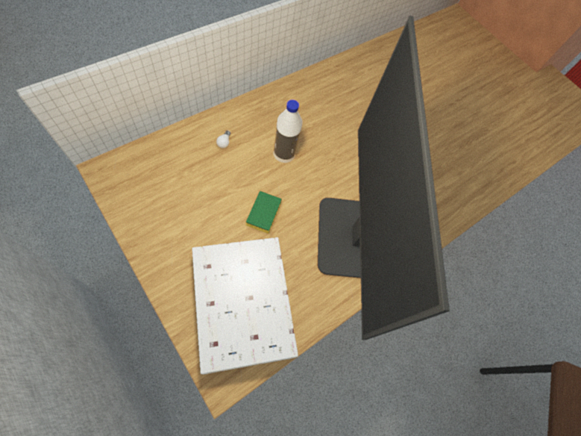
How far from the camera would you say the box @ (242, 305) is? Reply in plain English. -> I'd say 0.792 meters.
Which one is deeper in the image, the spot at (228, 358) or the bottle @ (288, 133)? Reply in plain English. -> The bottle @ (288, 133) is deeper.
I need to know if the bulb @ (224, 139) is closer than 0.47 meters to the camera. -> nope
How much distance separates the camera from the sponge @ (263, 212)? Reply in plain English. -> Close to 0.926 meters.
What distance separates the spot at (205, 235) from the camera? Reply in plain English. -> Estimated at 0.907 meters.
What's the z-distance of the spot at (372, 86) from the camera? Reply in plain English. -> Roughly 1.194 meters from the viewpoint.
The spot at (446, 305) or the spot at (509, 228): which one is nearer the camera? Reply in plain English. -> The spot at (446, 305) is the nearer one.
